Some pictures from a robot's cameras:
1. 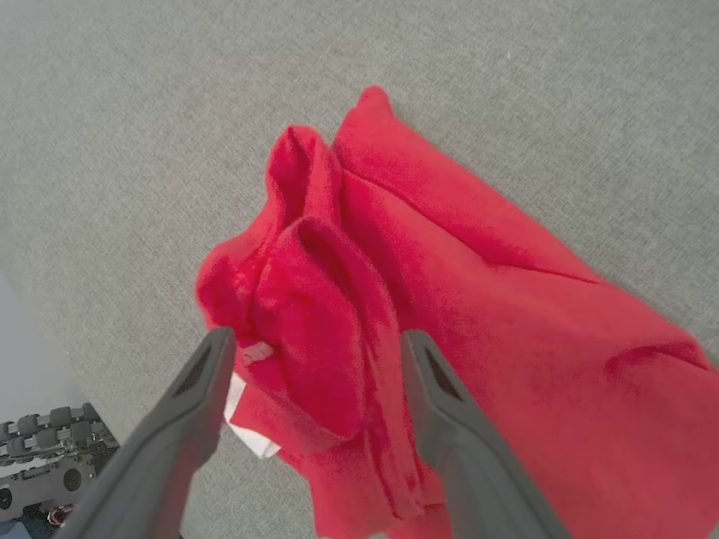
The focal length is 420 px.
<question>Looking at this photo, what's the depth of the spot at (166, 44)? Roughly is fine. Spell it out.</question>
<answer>two hundred eighty-three millimetres</answer>
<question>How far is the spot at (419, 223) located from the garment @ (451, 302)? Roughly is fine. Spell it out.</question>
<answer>thirty-four millimetres</answer>
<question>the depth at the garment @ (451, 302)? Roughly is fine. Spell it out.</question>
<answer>one hundred fifty-eight millimetres</answer>
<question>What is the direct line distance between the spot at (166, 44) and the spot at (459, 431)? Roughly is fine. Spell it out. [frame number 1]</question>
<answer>three hundred twelve millimetres</answer>
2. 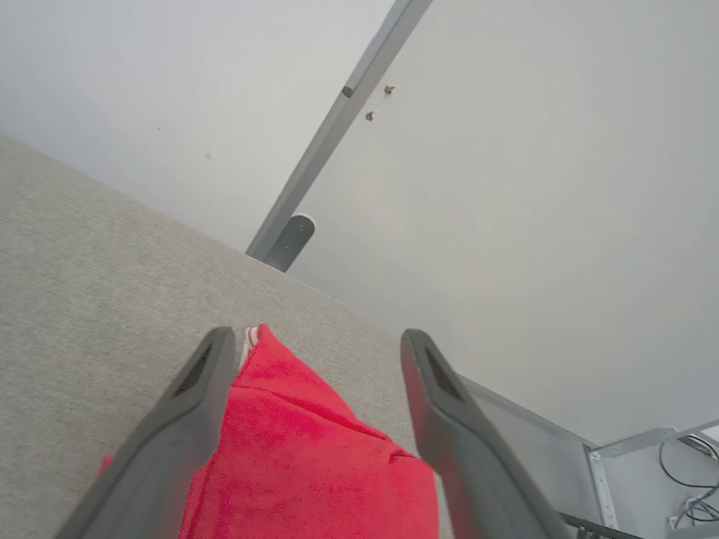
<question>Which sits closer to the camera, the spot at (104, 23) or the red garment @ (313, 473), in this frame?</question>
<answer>the red garment @ (313, 473)</answer>
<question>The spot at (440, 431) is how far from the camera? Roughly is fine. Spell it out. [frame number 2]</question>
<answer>eighty-four millimetres</answer>
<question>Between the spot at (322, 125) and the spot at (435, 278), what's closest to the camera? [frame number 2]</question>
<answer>the spot at (322, 125)</answer>
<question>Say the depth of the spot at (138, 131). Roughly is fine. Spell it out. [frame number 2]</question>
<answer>five hundred millimetres</answer>
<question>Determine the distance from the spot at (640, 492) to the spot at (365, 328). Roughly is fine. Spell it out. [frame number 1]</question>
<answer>one hundred three millimetres</answer>
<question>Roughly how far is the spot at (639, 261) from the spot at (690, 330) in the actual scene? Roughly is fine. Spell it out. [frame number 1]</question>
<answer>thirty-two millimetres</answer>
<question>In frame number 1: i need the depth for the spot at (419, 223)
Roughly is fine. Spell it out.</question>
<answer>one hundred seventy-one millimetres</answer>
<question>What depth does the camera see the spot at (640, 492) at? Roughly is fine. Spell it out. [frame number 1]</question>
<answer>one hundred forty millimetres</answer>
